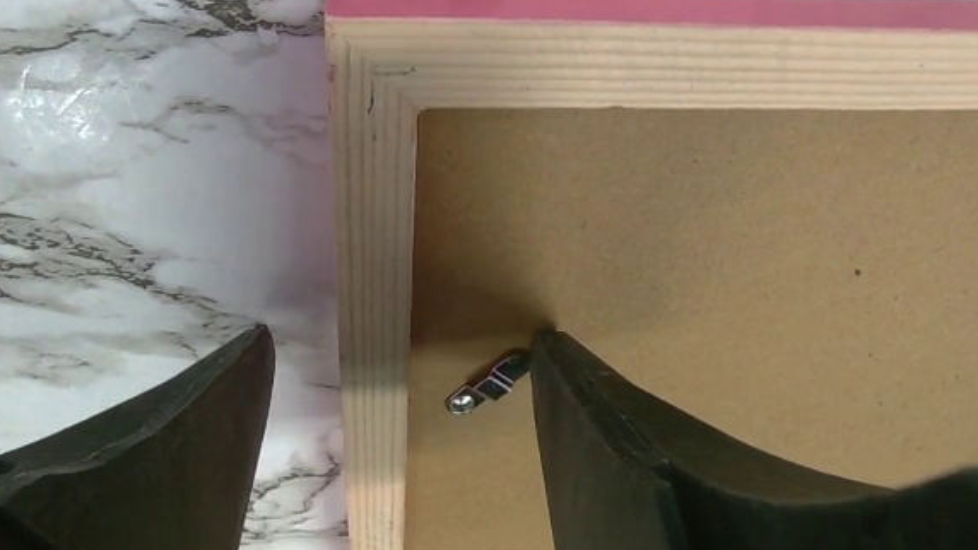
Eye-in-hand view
In the camera image, which side of the gripper is the small metal clip at (486, 385) on: left or right?
(a) right
(b) left
-> a
Which way does the wooden rail at (371, 274) have to go in the picture to reach the small metal clip at (486, 385)? Up or down?
(a) down
(b) up
-> a
